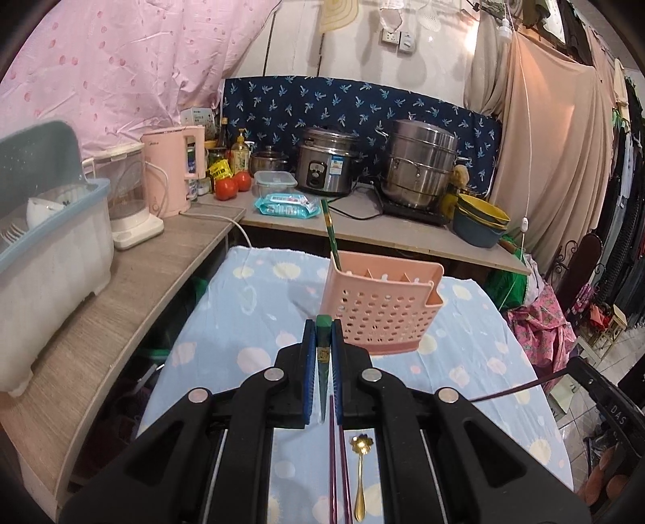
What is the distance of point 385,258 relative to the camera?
364 mm

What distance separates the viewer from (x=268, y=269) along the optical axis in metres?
0.52

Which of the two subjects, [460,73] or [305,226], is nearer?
[305,226]

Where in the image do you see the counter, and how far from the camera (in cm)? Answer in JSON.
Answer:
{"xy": [258, 323], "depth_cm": 39.2}

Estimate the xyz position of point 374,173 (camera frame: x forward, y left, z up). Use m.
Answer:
(1.202, -0.266, 0.453)

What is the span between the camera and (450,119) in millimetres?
969

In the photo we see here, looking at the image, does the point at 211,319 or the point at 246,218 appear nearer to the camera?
the point at 211,319

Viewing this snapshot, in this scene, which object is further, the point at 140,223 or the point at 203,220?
the point at 203,220

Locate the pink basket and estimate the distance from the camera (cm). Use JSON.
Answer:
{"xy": [381, 308], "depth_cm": 33.0}

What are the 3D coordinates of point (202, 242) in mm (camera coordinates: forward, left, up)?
(506, 268, 43)

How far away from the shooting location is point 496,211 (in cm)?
83.8

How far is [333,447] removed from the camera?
0.787ft

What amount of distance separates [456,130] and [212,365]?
1.35 metres

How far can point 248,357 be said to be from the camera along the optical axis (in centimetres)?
33.2

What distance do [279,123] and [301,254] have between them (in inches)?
33.12

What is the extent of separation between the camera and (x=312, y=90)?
969 mm

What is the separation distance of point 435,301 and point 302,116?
3.480 ft

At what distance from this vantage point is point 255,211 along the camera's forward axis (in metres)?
0.75

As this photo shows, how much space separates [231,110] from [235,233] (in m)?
0.77

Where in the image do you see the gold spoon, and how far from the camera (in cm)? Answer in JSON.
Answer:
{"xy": [360, 472], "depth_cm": 21.2}

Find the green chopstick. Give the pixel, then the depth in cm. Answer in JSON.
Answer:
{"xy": [323, 363], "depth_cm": 12.1}
